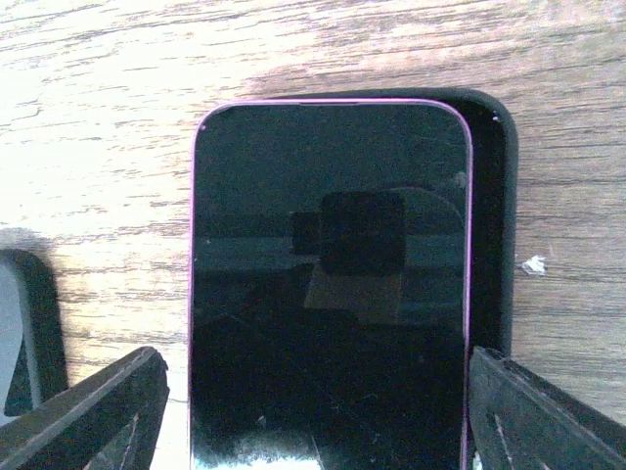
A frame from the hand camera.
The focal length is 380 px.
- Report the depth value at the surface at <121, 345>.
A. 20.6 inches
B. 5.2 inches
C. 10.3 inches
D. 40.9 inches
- B. 5.2 inches
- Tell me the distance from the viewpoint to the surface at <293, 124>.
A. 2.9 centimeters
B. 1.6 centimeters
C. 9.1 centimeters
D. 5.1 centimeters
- C. 9.1 centimeters
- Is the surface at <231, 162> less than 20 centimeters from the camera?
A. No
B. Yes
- B. Yes
